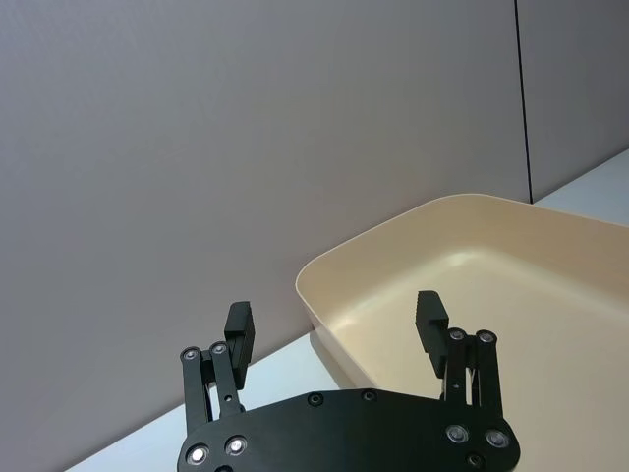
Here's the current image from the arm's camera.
measured distance point [522, 133] to point [426, 199] (cm): 17.7
point [522, 133] camera distance (cm): 51.3
3D distance between point [621, 349] and point [60, 180] (cm): 45.8
closer one (point [547, 147], point [426, 199]): point [426, 199]
point [614, 177] minus point [621, 349] depth (cm): 26.8
camera depth of point [60, 180] (cm): 29.0
